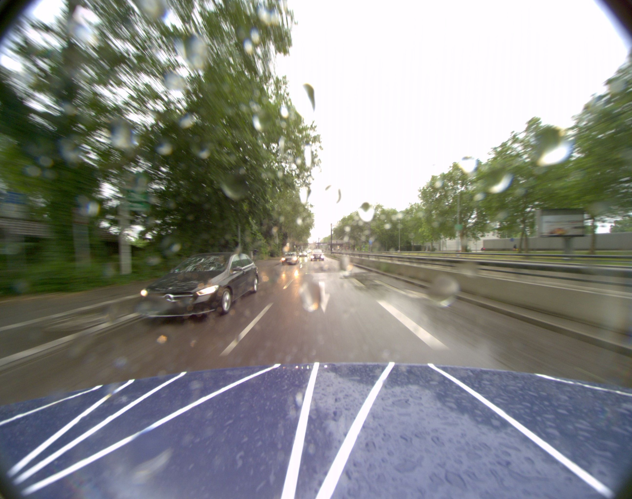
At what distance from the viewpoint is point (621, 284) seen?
29.0 feet

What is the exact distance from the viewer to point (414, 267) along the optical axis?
29.3ft

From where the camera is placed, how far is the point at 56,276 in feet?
25.3

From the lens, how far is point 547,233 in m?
48.1

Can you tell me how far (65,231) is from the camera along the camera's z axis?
819 cm

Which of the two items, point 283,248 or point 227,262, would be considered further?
point 283,248

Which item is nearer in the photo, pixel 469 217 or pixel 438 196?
pixel 438 196

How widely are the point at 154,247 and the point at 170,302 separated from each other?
1102 cm

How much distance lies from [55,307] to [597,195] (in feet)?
103

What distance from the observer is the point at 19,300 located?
7195mm

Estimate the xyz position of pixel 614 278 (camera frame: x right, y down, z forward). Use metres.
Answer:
(12.06, 1.07, 9.01)

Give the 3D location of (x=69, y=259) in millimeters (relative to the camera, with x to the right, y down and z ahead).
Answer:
(-8989, 256, 8046)

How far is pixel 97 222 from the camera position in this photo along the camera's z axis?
8.94 meters

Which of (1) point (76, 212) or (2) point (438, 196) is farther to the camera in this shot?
(2) point (438, 196)

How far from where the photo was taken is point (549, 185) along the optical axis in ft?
85.7

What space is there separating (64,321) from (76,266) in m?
4.42

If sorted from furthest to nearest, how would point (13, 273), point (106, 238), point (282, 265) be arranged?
point (282, 265) > point (106, 238) > point (13, 273)

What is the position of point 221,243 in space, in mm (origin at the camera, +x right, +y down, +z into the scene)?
(-9340, -875, 21692)

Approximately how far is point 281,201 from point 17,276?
4231 centimetres

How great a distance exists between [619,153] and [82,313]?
96.4ft

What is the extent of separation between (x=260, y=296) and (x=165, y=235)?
1086 centimetres

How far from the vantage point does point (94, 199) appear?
29.6 feet

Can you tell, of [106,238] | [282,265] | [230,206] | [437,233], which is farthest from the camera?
[437,233]
